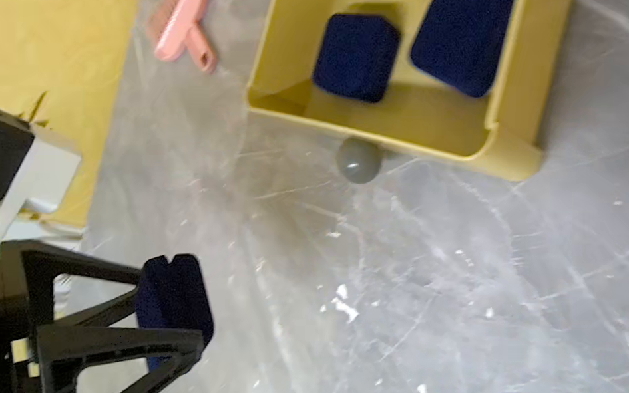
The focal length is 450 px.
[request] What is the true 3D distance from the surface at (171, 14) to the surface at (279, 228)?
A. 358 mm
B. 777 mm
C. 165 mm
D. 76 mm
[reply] A
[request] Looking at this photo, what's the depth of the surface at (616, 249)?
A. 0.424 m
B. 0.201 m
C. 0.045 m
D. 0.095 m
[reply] B
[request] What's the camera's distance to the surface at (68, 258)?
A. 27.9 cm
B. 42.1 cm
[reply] A
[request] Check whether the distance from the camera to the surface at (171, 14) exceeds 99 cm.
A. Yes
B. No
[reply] B
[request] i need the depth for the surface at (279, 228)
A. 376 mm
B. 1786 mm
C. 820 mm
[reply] A
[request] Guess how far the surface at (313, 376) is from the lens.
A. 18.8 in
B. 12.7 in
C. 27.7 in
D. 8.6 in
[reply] B
